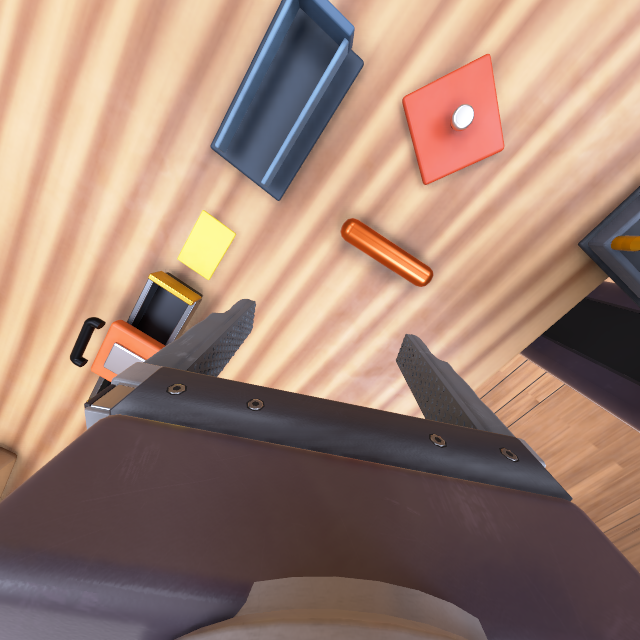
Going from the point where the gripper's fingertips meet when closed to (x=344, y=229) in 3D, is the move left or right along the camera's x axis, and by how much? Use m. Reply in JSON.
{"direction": "right", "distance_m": 0.022}

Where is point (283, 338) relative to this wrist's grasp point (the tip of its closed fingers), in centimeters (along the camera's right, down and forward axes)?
(-6.0, 1.8, 18.1)

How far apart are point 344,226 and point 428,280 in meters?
0.121

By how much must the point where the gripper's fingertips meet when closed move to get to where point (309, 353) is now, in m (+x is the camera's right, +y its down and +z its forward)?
(-0.022, 0.041, 0.188)

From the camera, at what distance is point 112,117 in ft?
0.917

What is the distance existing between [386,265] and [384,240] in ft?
0.098

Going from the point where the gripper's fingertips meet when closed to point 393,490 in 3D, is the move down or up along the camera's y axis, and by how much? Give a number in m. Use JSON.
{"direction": "down", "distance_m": 0.026}

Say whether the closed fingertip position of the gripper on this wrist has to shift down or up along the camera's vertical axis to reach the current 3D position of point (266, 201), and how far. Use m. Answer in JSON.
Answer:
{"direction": "up", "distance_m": 0.153}

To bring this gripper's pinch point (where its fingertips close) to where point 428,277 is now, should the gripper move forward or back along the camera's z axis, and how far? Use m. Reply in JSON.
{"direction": "forward", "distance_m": 0.117}

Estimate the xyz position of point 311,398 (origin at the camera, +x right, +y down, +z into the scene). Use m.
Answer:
(-0.002, 0.023, 0.073)

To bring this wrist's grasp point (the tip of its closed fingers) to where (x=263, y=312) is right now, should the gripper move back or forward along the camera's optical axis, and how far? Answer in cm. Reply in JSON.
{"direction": "forward", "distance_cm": 16.8}

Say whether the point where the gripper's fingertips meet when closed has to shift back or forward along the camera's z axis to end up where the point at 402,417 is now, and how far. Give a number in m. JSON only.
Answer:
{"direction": "back", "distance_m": 0.111}

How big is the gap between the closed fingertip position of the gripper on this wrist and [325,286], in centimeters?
16.2

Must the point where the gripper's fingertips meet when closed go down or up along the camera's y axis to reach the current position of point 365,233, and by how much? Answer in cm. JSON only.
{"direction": "up", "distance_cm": 10.9}

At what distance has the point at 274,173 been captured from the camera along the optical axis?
275mm

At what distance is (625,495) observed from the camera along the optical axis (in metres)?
1.512

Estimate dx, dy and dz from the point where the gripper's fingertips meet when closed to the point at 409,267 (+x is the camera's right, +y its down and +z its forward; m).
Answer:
(0.101, -0.072, 0.113)

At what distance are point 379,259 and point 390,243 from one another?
2.2cm

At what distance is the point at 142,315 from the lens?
0.344m

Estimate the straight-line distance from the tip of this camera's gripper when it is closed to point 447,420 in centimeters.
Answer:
9.6
